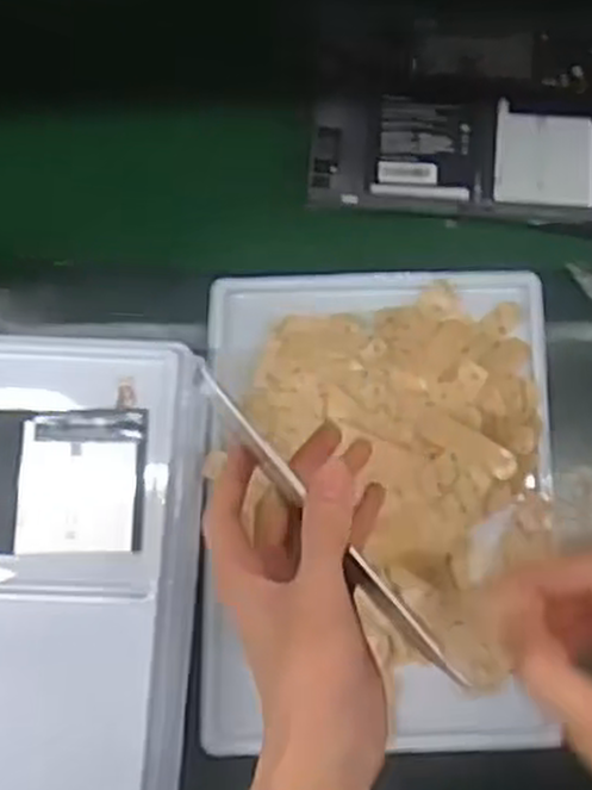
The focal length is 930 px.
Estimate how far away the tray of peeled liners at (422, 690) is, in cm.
65.2
